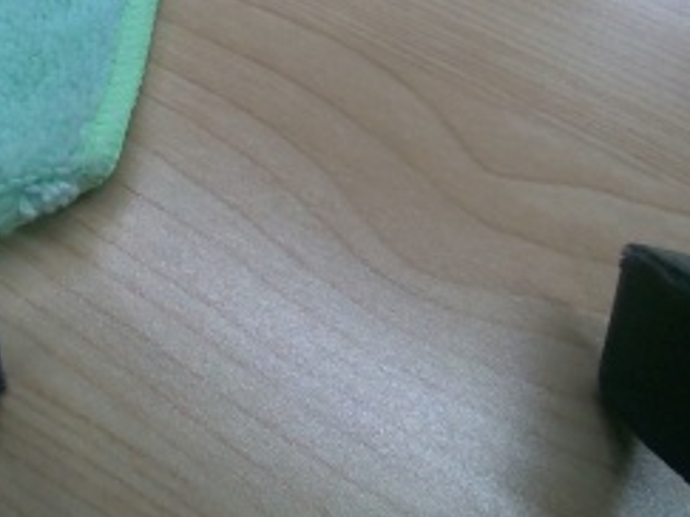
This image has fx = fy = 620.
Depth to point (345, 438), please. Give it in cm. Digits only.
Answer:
9.8
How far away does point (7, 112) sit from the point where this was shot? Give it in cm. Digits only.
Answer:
10.9
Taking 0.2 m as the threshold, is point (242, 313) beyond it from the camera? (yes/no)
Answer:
No
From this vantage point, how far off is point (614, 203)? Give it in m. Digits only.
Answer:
0.122
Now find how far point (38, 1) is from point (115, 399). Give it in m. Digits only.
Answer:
0.087
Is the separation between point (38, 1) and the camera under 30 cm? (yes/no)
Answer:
Yes
